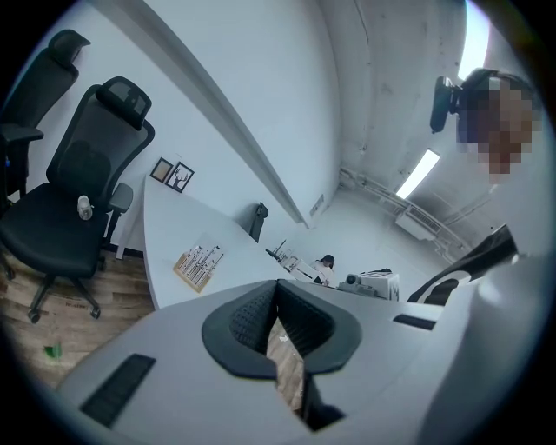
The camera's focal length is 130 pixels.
Q1. From where the camera stands, is the spot at column 347, row 150 or the holder near column 195, row 266 closer?
[A] the spot at column 347, row 150
[B] the holder near column 195, row 266
A1. B

Q2. Find the distance between the spot at column 319, row 252 and the camera.
[A] 5.30 metres
[B] 3.10 metres
[C] 15.45 metres
[D] 9.05 metres
A2. B

Q3. Is the spot at column 234, row 106 farther from the camera than the spot at column 385, row 250?
[A] Yes
[B] No
A3. B

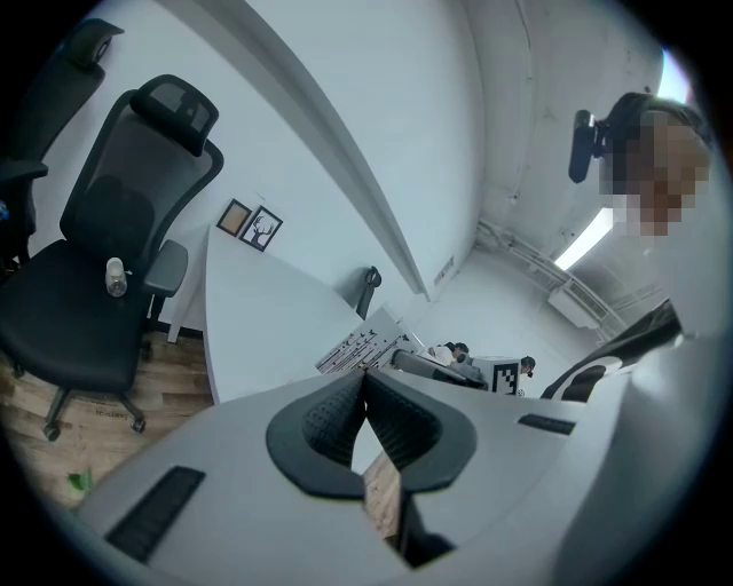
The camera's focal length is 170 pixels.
Q4. From where the camera stands, is the spot at column 227, row 275 or the card near column 361, row 345 closer?
[A] the card near column 361, row 345
[B] the spot at column 227, row 275
A4. A

Q5. Find the distance between the spot at column 349, row 298 and the camera.
[A] 3.61 metres
[B] 7.86 metres
[C] 0.76 metres
[D] 1.66 metres
A5. D

Q6. Is the spot at column 377, row 285 farther from the camera than the spot at column 488, row 200?
[A] No
[B] Yes
A6. A

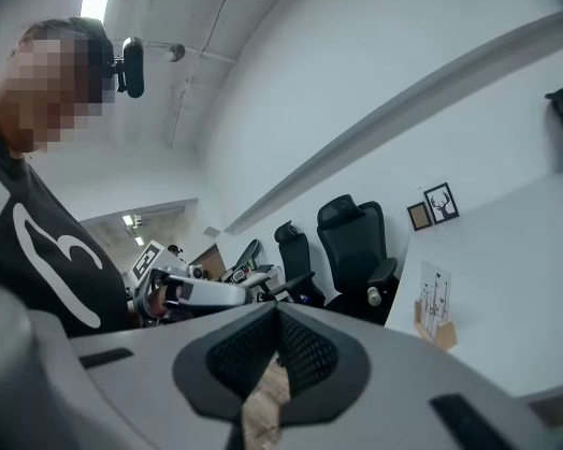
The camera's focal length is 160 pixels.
Q7. From where the camera stands, is the spot at column 154, row 136 or the spot at column 289, row 217 closer?
[A] the spot at column 154, row 136
[B] the spot at column 289, row 217
A7. B

Q8. Find the distance between the spot at column 170, row 151 and the camera.
[A] 1.05 metres
[B] 2.13 metres
A8. B

Q9. Is the spot at column 237, row 169 farther from the camera than the spot at column 198, row 303?
[A] Yes
[B] No
A9. A

